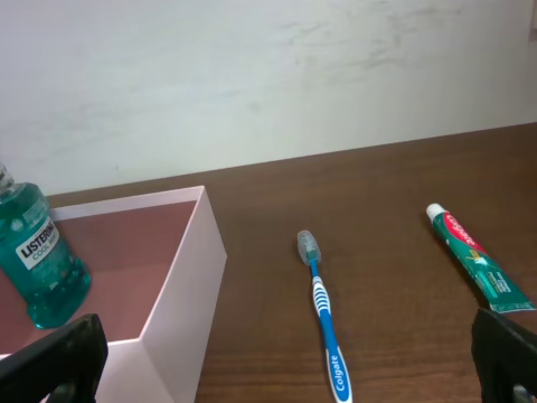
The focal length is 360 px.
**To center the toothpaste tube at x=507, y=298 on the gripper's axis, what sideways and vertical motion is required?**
right: 7.0 in, down: 4.6 in

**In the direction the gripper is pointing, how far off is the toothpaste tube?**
6.1 in

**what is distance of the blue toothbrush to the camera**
14.4 in

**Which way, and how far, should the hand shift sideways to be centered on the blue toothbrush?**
right: 1.2 in

